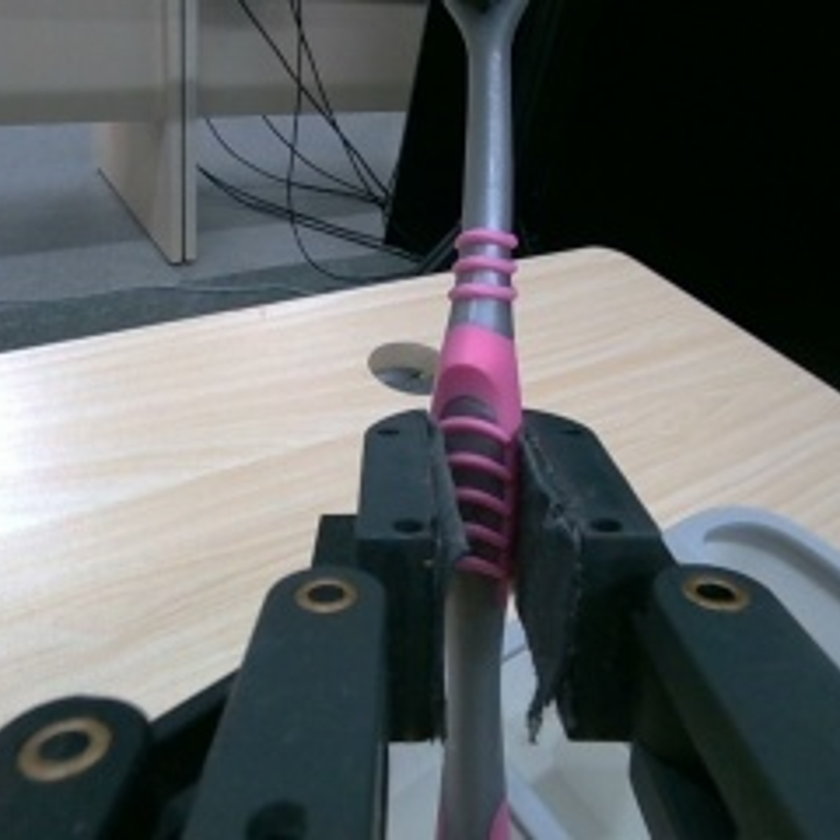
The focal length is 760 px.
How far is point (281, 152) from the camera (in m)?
2.081
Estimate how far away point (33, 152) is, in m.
1.987
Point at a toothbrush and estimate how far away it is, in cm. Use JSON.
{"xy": [477, 386], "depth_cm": 10.2}
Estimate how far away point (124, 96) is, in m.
1.411
